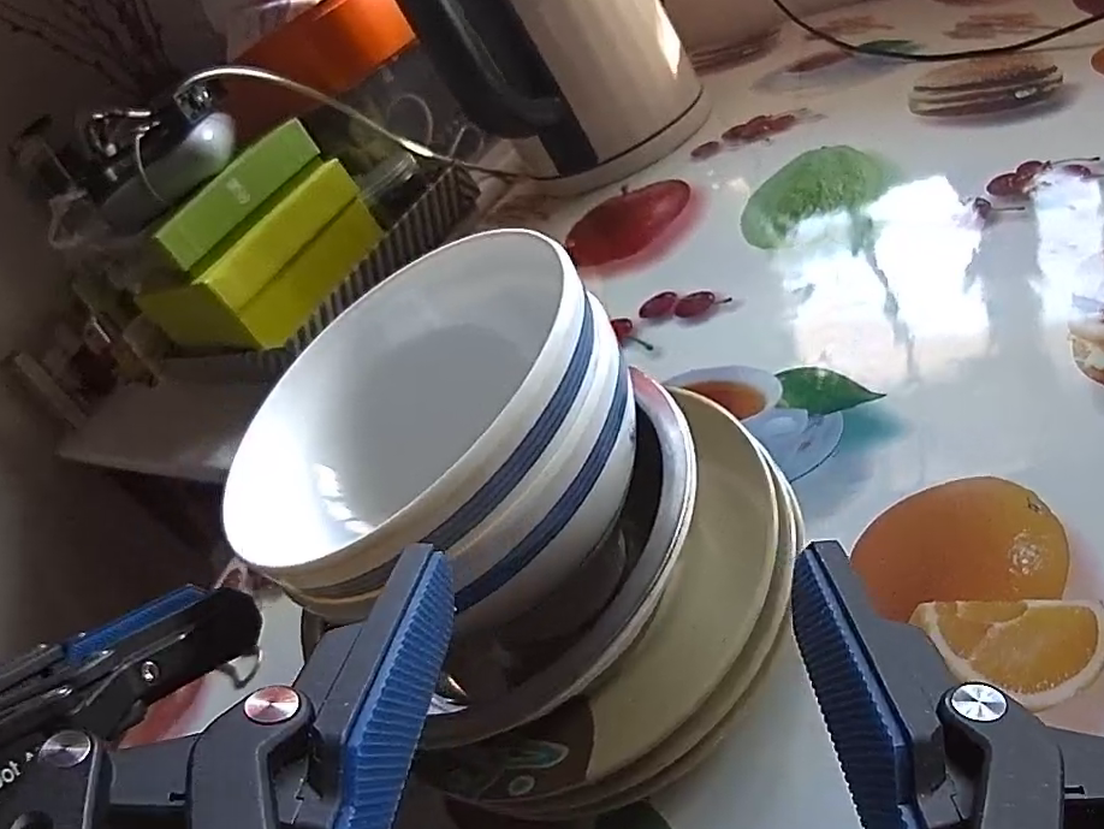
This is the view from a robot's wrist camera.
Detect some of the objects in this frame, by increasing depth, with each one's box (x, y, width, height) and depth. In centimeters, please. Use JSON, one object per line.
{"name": "cream plate", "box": [509, 467, 296, 352], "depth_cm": 16.1}
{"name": "cream plate", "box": [416, 390, 374, 416], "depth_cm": 18.1}
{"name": "white bowl with blue stripes", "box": [224, 230, 412, 402], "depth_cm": 19.6}
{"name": "green box", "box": [146, 120, 174, 158], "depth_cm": 47.7}
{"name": "green box", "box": [138, 160, 226, 185], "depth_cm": 50.5}
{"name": "green box", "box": [140, 199, 242, 150], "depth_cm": 55.0}

